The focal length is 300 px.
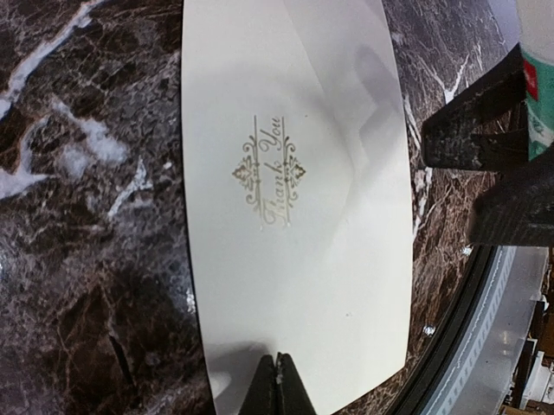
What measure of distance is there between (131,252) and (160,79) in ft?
0.165

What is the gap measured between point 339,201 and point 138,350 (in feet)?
0.291

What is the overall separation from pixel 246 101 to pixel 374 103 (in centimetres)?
6.8

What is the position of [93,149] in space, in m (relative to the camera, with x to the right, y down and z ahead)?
(-0.047, -0.016, 0.068)

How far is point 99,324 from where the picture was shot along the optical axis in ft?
0.225

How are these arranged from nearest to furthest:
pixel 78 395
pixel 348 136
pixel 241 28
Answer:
pixel 78 395
pixel 241 28
pixel 348 136

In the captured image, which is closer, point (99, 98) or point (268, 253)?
point (99, 98)

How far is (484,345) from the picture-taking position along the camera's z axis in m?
0.232

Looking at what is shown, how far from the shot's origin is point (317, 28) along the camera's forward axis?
0.109 metres

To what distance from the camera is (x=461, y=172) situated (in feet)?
0.599

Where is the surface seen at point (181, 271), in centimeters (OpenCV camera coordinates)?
(-2.5, 1.8, 8.2)

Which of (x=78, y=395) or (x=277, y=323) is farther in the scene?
(x=277, y=323)

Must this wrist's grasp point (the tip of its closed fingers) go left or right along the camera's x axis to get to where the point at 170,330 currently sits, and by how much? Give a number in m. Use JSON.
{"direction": "left", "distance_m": 0.032}

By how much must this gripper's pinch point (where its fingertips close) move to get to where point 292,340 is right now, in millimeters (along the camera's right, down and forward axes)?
(6, -5, 10)

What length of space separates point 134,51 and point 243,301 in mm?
84

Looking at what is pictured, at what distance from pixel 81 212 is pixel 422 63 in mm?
197

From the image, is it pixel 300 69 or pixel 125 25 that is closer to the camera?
pixel 125 25

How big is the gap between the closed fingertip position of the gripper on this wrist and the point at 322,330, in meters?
0.026

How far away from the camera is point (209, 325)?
86 mm

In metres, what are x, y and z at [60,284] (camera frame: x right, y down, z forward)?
(-0.055, 0.020, 0.063)

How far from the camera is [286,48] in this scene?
101 millimetres

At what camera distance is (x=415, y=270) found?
147mm

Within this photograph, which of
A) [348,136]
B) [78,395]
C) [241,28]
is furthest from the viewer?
[348,136]

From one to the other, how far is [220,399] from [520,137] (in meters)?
0.150

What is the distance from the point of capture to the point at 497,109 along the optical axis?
0.069 metres

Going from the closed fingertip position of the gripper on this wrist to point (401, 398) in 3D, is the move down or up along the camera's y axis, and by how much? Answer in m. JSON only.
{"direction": "down", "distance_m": 0.066}

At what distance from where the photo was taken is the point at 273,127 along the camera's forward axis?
3.84 inches
